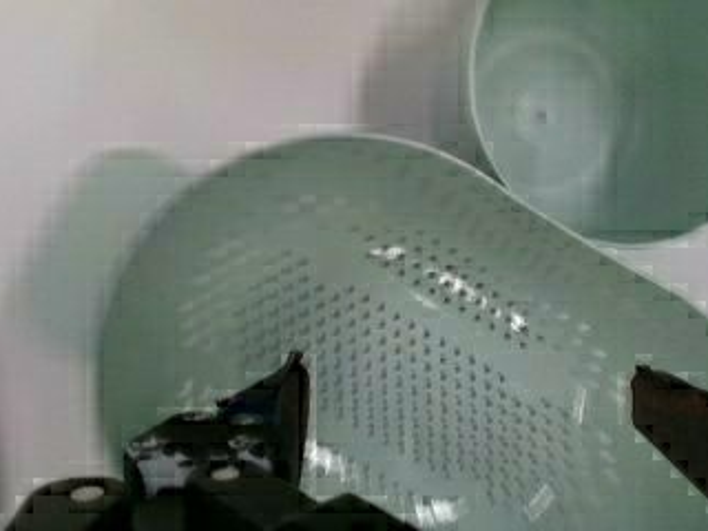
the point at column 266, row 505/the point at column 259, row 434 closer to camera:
point at column 266, row 505
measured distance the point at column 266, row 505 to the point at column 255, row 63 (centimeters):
24.7
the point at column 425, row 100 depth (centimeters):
30.2
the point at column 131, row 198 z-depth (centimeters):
30.4
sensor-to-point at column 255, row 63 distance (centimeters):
30.3
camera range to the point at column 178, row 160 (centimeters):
30.3
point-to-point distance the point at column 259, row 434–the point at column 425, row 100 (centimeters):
21.8
